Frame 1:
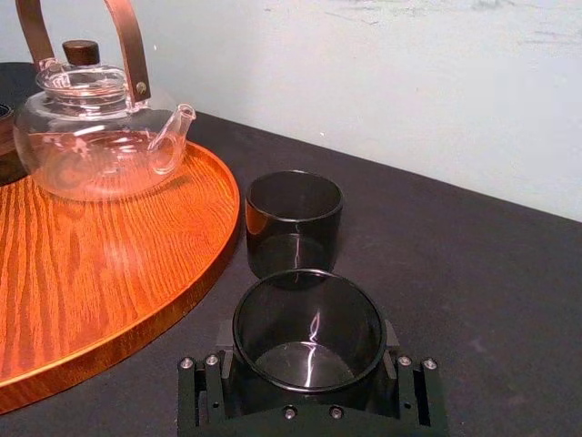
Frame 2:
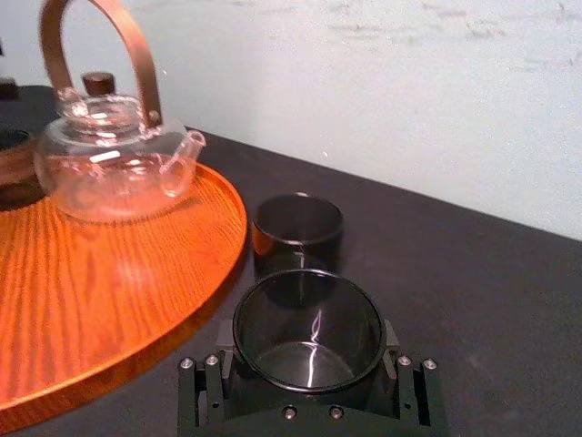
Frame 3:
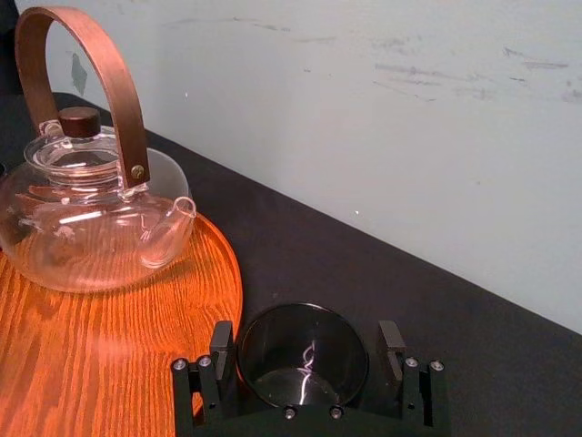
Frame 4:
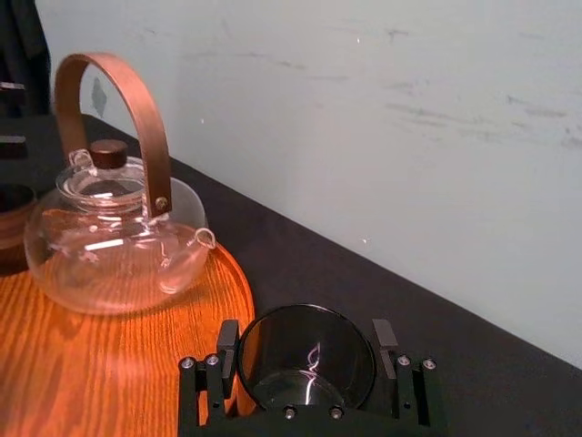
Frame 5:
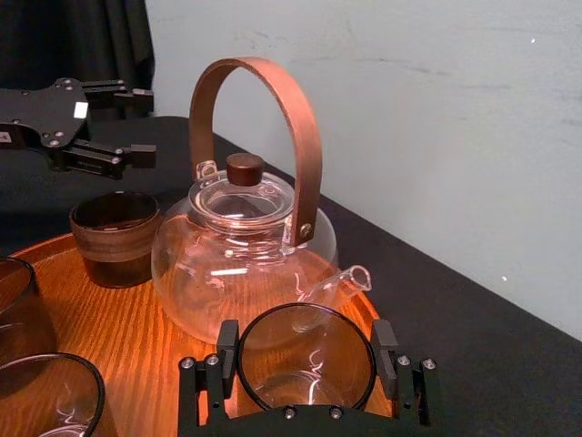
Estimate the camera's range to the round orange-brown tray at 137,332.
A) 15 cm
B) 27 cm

B

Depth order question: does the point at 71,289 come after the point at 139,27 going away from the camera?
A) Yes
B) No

B

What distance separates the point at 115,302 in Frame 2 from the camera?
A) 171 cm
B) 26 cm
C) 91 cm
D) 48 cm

B

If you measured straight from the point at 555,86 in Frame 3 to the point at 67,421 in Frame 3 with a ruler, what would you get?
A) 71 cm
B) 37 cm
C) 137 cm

B

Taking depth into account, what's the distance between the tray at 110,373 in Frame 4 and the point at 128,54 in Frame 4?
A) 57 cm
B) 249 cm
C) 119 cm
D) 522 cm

A

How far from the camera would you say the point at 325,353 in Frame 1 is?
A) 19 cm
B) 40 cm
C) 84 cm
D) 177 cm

A

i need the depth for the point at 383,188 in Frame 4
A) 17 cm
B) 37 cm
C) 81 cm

B

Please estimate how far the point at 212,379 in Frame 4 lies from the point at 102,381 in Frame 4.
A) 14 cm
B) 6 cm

A

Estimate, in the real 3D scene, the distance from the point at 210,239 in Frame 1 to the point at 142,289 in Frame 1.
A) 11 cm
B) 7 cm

B

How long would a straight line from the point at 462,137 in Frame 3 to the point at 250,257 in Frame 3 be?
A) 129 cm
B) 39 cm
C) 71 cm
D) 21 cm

D

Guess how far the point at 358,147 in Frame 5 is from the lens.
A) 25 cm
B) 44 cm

B

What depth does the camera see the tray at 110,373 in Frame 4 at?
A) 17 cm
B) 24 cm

B

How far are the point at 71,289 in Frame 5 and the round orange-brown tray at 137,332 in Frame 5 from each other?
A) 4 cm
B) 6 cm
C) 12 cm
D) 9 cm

D

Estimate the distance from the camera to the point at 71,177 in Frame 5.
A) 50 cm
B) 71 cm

A

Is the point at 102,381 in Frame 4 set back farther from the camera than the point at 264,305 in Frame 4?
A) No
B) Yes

A

